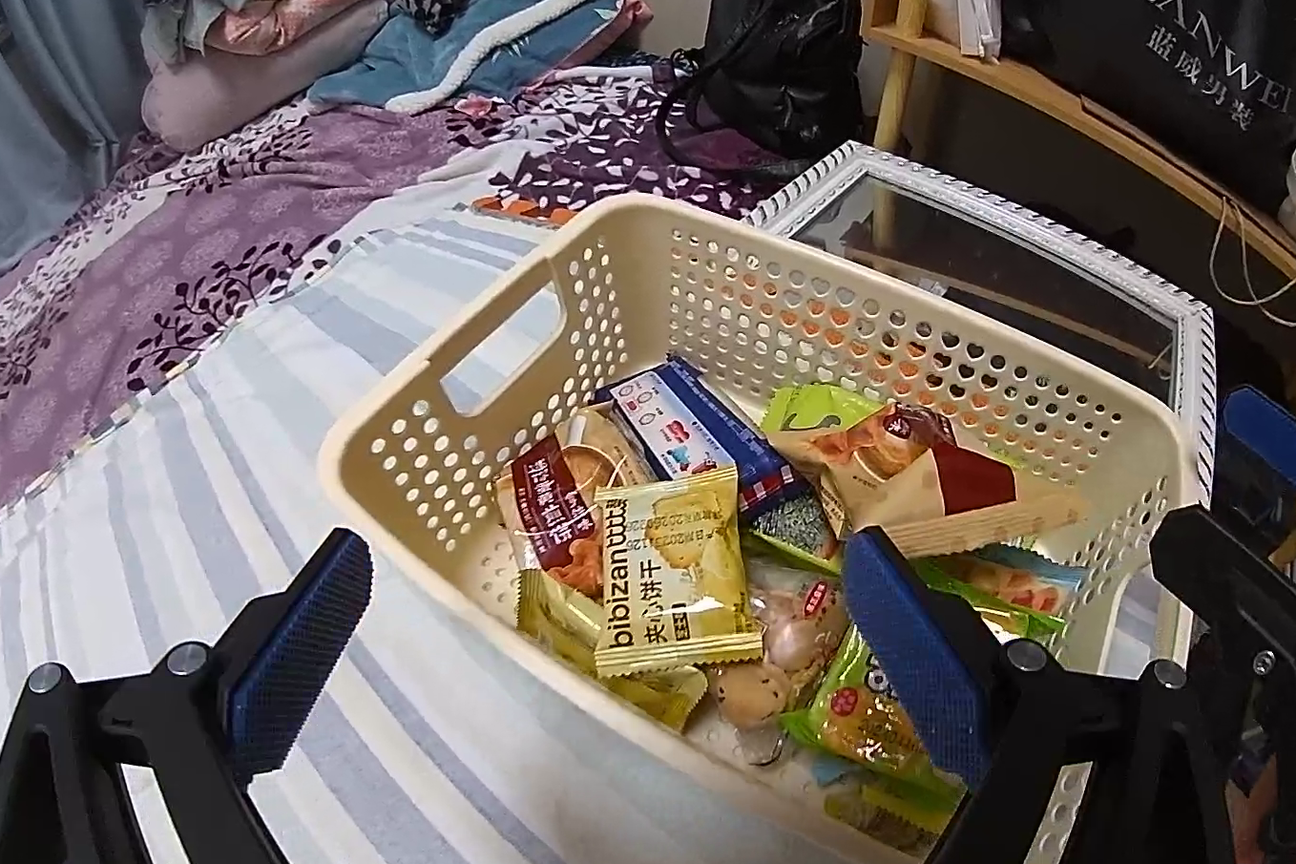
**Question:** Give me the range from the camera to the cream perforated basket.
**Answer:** about 29.1 centimeters

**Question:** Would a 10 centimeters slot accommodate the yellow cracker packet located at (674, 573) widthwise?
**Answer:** yep

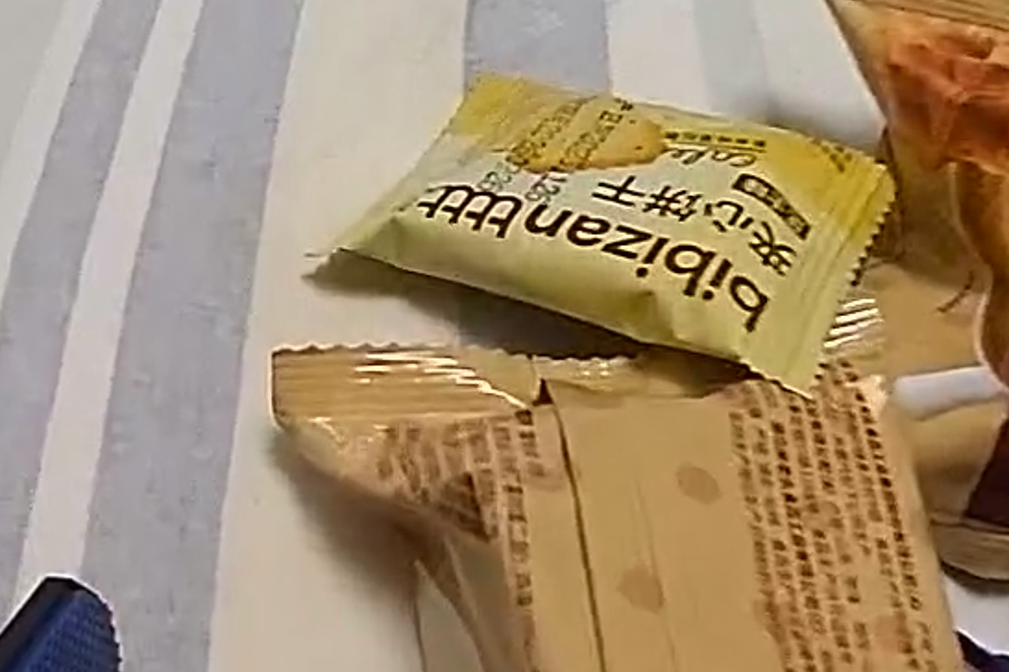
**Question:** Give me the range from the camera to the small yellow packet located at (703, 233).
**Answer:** about 14.9 centimeters

